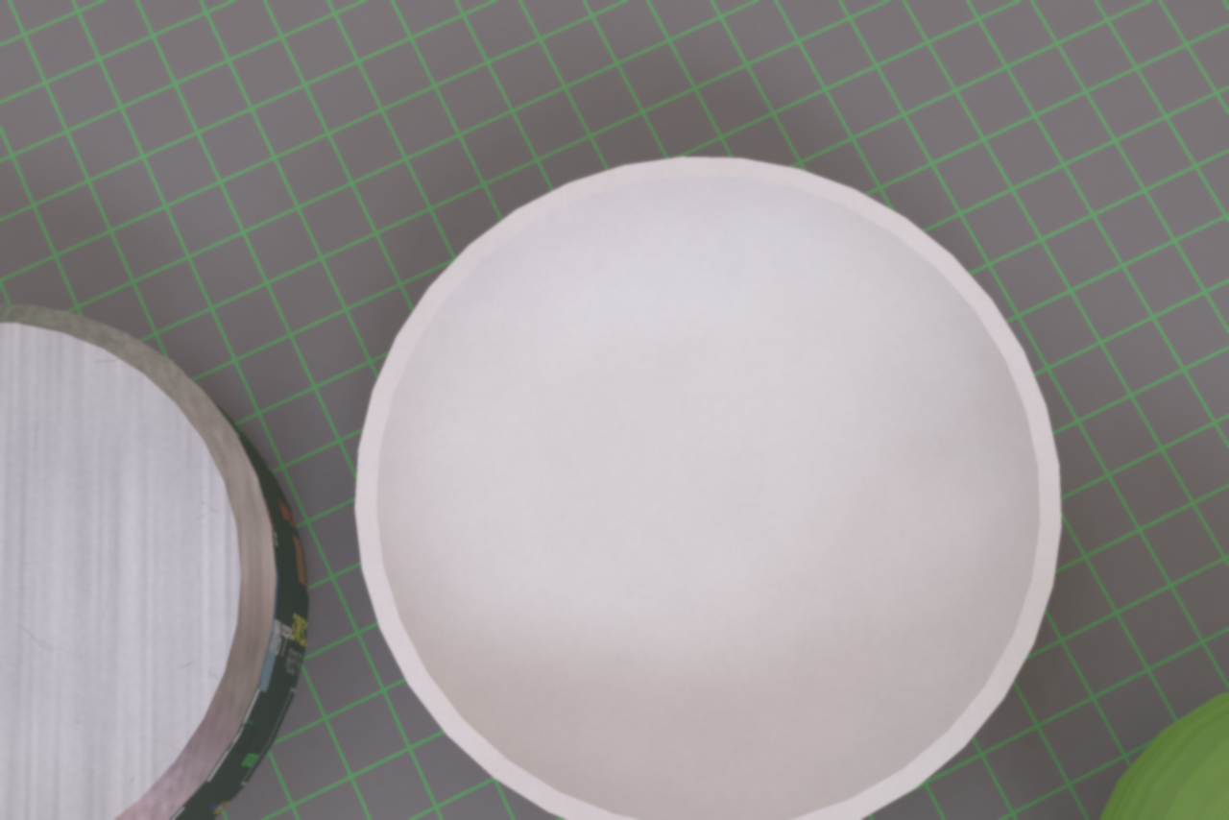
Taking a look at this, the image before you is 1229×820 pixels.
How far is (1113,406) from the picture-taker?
0.908 ft

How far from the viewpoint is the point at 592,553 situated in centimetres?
26.7

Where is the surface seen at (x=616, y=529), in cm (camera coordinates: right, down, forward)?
(0.0, 1.9, 26.8)

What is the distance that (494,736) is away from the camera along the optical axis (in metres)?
0.242

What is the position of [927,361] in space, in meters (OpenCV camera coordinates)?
(0.048, -0.007, 0.264)

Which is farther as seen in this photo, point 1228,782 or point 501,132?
point 501,132

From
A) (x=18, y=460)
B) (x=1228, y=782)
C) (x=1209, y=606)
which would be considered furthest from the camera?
(x=1209, y=606)

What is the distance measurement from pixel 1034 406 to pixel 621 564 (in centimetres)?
6.7

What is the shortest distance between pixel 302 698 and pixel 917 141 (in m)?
0.136

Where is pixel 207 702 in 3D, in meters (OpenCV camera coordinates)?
(-0.055, 0.040, 0.231)

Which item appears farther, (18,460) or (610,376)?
(610,376)

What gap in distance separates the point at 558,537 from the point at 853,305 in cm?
5.9

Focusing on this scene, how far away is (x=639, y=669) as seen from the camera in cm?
26.3

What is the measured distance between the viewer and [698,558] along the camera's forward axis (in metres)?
0.267

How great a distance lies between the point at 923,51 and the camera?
29.1 cm

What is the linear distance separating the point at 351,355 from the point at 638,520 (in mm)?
54

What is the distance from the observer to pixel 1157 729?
265mm

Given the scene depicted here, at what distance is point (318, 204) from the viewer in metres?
0.285

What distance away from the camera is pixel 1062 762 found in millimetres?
263

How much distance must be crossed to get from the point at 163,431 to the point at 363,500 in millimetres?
30

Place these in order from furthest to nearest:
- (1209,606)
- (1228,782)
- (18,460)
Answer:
(1209,606)
(18,460)
(1228,782)

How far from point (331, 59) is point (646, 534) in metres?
0.098

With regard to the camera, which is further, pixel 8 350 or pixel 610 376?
pixel 610 376
